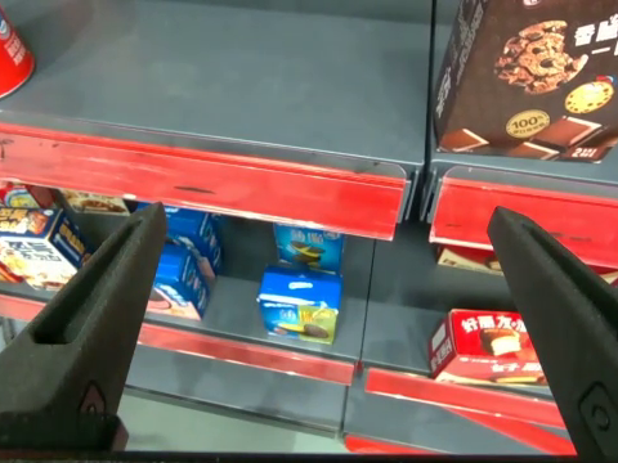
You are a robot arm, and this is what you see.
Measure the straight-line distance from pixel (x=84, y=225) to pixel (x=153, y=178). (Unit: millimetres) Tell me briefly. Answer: I'd say 499mm.
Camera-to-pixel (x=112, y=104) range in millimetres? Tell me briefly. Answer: About 283mm.
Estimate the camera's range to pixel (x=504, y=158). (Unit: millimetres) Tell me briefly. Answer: Close to 240mm.
